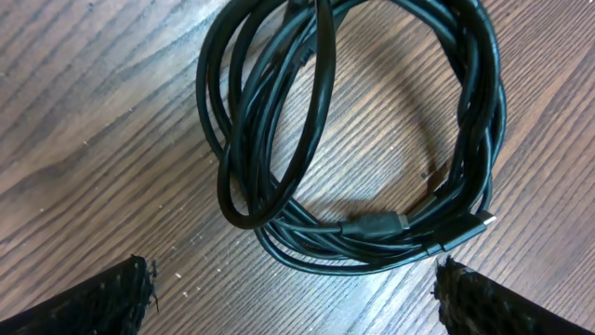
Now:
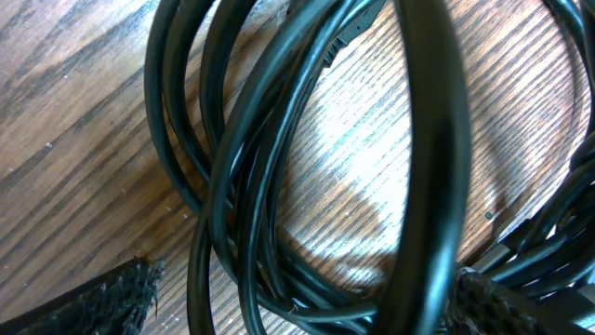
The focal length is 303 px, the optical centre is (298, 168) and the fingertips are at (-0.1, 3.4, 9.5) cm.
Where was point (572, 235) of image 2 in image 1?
[468, 178]
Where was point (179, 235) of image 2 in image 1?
[206, 175]
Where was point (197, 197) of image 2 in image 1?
[220, 147]
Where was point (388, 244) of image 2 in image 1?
[349, 192]
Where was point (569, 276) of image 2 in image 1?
[467, 206]
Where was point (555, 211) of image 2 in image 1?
[456, 161]
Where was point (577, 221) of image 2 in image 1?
[471, 168]
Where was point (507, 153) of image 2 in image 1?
[432, 130]
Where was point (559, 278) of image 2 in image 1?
[463, 208]
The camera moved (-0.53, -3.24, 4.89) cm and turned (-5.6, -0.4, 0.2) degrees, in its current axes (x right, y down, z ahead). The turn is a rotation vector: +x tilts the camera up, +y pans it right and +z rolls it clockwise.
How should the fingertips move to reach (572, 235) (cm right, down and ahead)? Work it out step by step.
Match in image 1: (468, 178)
Lens distortion: small
Corrected for the turn = (468, 178) rotated by (5.6, 0.4, -0.2) degrees = (471, 148)
Shift in x = 471 - 572 = -101 px
Pixels from centre = 471 - 298 = 173 px
Depth = (focal length * move right - pixels from centre * move ahead) / shift = (303 * (-0.53) - 173 * 4.89) / (-101) = (-160.59 - 845.97) / (-101) = -1006.56 / (-101) = 10.0 cm
Right of the camera ~ 9.2 cm
Down from the camera ~ 2.3 cm
Offset = (right, down, depth) - fingertips = (9.2, 2.3, 10.0) - (-0.1, 3.4, 9.5) = (9.3, -1.1, 0.5) cm
Between the fingers? no
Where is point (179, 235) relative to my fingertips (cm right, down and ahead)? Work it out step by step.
Match in image 1: (206, 175)
Lens distortion: small
Corrected for the turn = (206, 175) rotated by (5.6, 0.4, -0.2) degrees = (208, 146)
Shift in y = 146 - 235 = -89 px
Pixels from centre = 146 - 168 = -22 px
Depth = (focal length * move down - pixels from centre * move ahead) / shift = (303 * (-3.24) - (-22) * 4.89) / (-89) = (-981.72 - (-107.58)) / (-89) = -874.14 / (-89) = 9.8 cm
Right of the camera = (x - centre x) * depth / focal length = (179 - 298) * 9.8 / 303 = -3.8 cm
Down from the camera = (y - centre y) * depth / focal length = (235 - 168) * 9.8 / 303 = 2.2 cm
Offset = (right, down, depth) - fingertips = (-3.8, 2.2, 9.8) - (-0.1, 3.4, 9.5) = (-3.7, -1.2, 0.3) cm
Between the fingers? maybe
